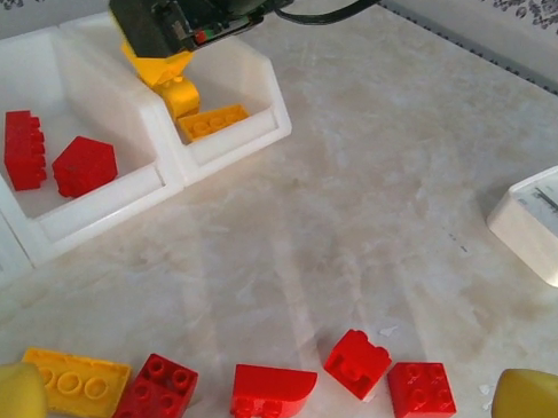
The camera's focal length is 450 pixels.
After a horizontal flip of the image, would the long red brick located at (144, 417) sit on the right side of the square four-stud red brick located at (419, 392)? Yes
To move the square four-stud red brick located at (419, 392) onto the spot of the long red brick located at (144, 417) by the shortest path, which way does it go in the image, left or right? Left
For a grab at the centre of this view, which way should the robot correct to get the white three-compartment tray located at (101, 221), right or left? Left
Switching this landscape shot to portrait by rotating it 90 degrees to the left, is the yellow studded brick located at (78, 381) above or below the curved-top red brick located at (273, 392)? Below
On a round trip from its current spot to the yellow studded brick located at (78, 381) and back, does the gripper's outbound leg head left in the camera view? Yes
